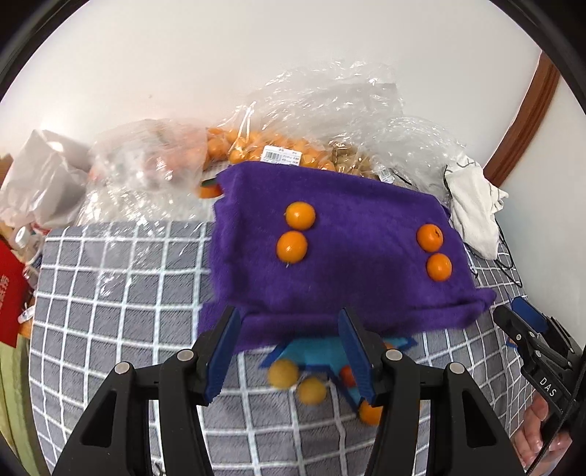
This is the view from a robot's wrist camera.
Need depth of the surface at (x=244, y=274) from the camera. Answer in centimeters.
21.4 cm.

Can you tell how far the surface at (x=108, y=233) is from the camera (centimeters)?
21.0 cm.

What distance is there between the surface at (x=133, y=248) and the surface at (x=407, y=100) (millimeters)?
529 mm.

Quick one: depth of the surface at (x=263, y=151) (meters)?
0.313 m.

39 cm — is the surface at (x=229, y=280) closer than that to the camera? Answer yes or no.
Yes.

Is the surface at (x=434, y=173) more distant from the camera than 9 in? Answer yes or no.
Yes.

